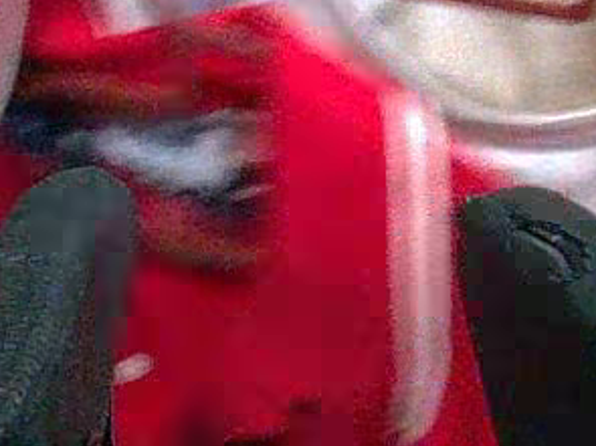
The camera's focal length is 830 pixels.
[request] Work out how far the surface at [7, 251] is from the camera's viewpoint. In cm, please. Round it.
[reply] 8 cm
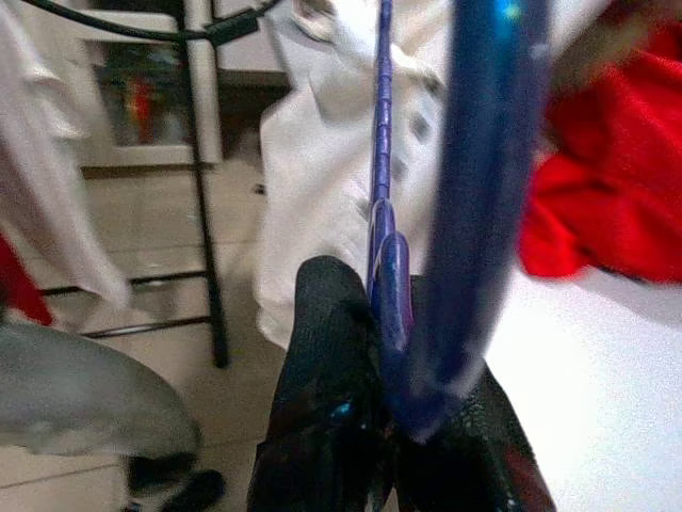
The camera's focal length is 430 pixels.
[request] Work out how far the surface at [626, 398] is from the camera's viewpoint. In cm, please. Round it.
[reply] 24 cm
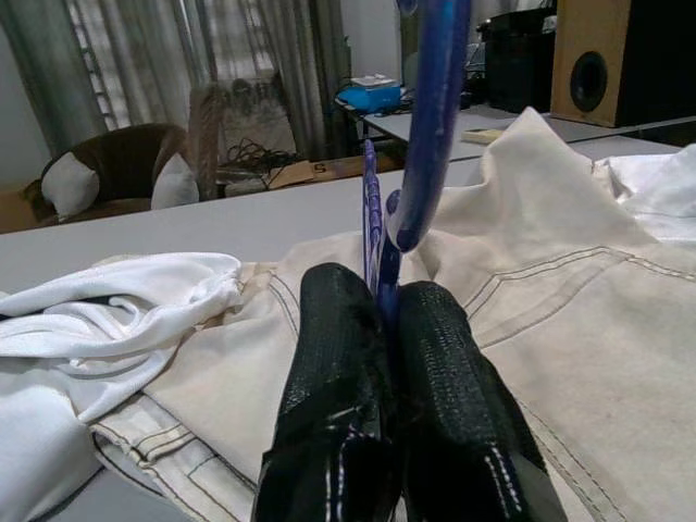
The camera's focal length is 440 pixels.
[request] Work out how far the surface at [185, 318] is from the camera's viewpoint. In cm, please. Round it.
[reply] 24 cm
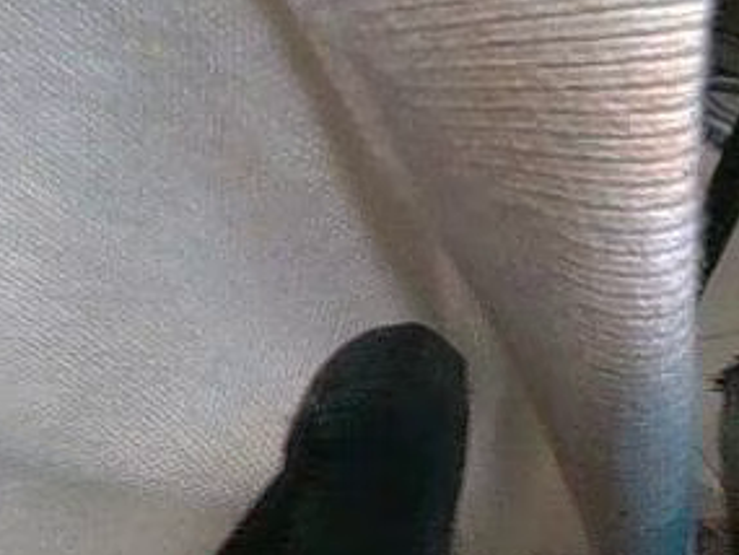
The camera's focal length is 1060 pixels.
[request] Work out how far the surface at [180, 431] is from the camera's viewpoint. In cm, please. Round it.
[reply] 13 cm
